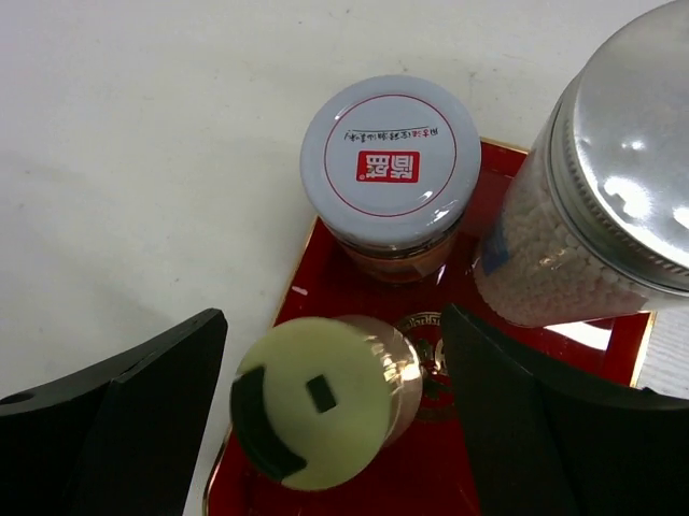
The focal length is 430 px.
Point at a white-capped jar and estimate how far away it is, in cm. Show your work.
Position in the image: (391, 149)
Opposite edges: (304, 142), (466, 203)
Apparent size = √((466 - 304)² + (203 - 142)²) = 173 px
Real size ≈ 5.9 cm
Depth = focal length · real size / apparent size = 430 · 5.9 / 173 = 14.7 cm
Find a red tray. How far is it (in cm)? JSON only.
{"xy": [420, 475], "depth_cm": 20.8}
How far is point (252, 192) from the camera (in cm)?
25.6
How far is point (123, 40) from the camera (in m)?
0.296
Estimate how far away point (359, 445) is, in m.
0.113
